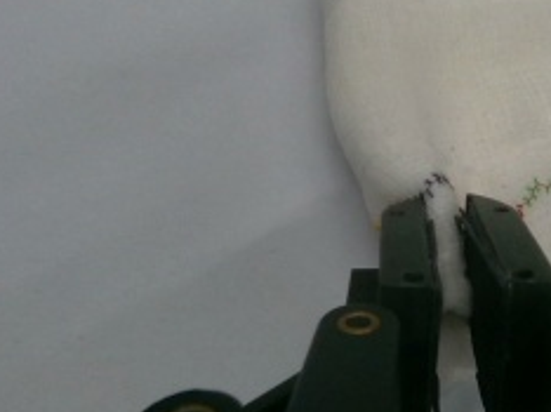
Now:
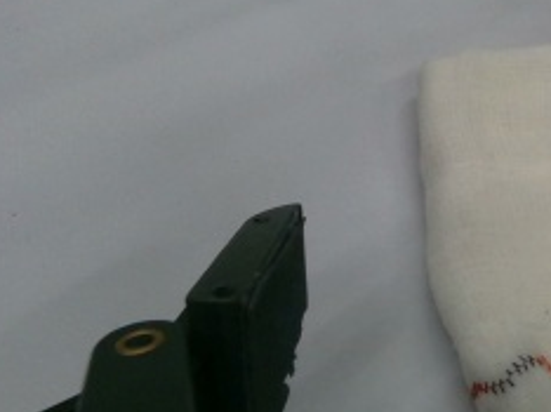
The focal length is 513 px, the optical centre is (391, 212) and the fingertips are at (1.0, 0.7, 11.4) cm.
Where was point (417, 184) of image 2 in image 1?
[319, 20]
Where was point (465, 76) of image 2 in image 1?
out of view
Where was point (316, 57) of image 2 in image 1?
out of view
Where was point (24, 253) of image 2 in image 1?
out of view
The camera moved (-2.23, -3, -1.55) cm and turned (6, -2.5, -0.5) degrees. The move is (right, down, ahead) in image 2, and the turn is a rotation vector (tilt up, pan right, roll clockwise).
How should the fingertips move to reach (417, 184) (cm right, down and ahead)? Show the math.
Same point in image 1: (319, 20)
Lens distortion: small
Corrected for the turn = (319, 20) rotated by (-6, 2.5, 0.5) degrees = (345, 79)
Shift in y = 79 - 184 = -105 px
Pixels from centre = 79 - 212 = -133 px
Depth = (focal length × move down - pixels from centre × move ahead) / shift = (513 × (-3) - (-133) × (-1.55)) / (-105) = (-1539 - 206.15) / (-105) = -1745.15 / (-105) = 16.6 cm
Right of the camera = (x - centre x) × depth / focal length = (417 - 391) × 16.6 / 513 = 0.8 cm
Down from the camera = (y - centre y) × depth / focal length = (184 - 212) × 16.6 / 513 = -0.9 cm
Offset = (right, down, depth) - fingertips = (0.8, -0.9, 16.6) - (1.0, 0.7, 11.4) = (-0.2, -1.6, 5.2) cm
Between the fingers? no
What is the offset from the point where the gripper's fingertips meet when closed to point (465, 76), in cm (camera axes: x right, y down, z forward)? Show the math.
Same point in image 1: out of view, so can't triangulate
Depth by eye ≈ 18.2 cm
Right of the camera = (x - centre x) × depth / focal length = (465 - 391) × 18.2 / 513 = 2.6 cm
Down from the camera = (y - centre y) × depth / focal length = (76 - 212) × 18.2 / 513 = -4.8 cm
Offset = (right, down, depth) - fingertips = (2.6, -4.8, 18.2) - (1.0, 0.7, 11.4) = (1.6, -5.5, 6.8) cm
Between the fingers? no
